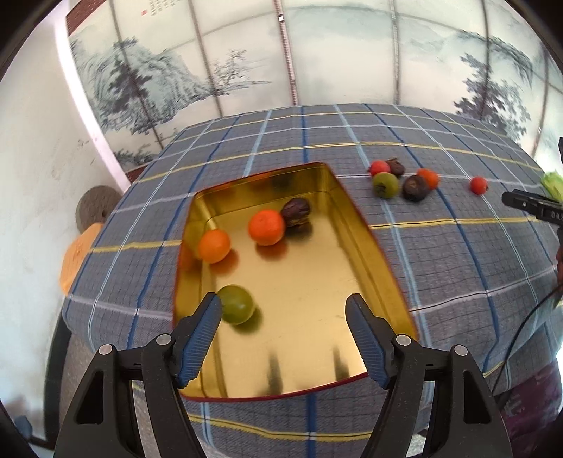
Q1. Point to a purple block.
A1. no purple block in view

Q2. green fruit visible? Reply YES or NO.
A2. YES

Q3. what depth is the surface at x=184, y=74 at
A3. 86.3 cm

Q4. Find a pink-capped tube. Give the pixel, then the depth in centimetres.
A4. not found

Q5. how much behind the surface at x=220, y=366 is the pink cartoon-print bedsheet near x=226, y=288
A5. can't see any pink cartoon-print bedsheet

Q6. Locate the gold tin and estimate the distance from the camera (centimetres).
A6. x=355, y=226, 21.1 cm

